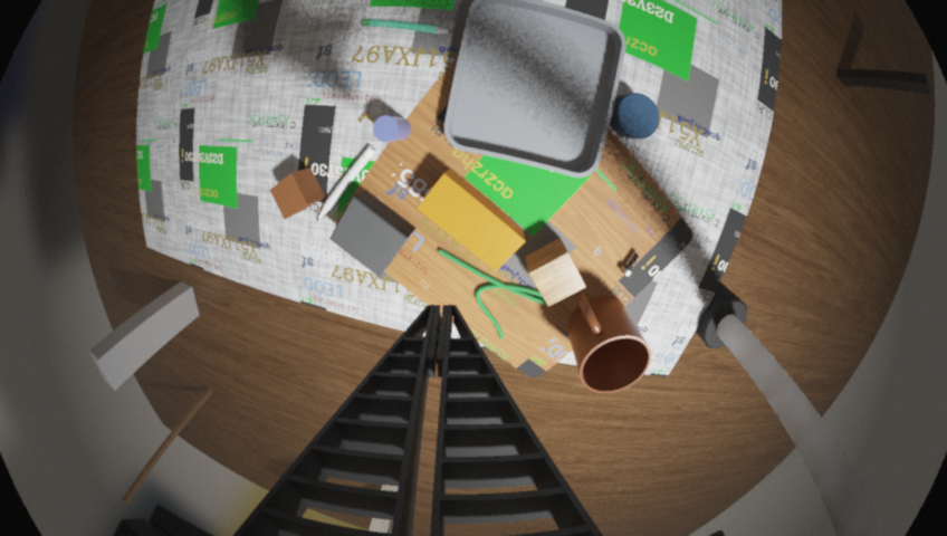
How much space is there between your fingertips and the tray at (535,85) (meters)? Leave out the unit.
0.269
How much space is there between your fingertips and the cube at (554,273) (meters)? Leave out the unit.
0.211
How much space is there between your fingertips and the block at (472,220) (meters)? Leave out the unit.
0.190
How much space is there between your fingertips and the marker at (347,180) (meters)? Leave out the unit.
0.268
